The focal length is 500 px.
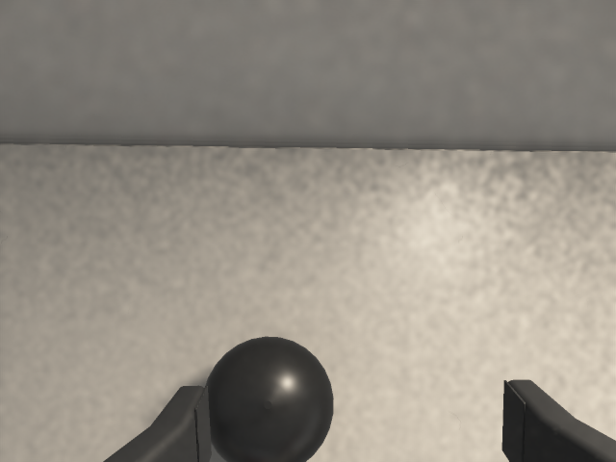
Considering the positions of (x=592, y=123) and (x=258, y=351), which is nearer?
(x=258, y=351)

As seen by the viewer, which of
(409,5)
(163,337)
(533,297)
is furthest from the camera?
(533,297)

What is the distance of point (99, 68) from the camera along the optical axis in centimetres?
26.0

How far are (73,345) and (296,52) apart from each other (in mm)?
206

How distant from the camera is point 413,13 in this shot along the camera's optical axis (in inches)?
8.90

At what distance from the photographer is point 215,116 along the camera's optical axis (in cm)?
30.7

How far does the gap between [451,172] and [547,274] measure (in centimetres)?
9.0

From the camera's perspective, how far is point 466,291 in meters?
0.317

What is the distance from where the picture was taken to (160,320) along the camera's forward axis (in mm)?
299

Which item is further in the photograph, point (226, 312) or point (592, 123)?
point (592, 123)

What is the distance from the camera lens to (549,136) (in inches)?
13.39

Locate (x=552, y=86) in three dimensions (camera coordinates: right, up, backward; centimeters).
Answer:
(13.8, 8.1, -28.3)

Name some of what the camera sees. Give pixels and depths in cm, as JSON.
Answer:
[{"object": "ball", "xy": [269, 402], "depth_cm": 22.6}]

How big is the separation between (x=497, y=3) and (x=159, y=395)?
0.264m

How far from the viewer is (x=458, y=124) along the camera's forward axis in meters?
0.322

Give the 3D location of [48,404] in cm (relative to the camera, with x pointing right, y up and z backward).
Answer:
(-14.5, -9.7, -28.1)

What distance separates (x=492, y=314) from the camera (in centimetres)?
31.4

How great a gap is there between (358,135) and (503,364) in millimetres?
170
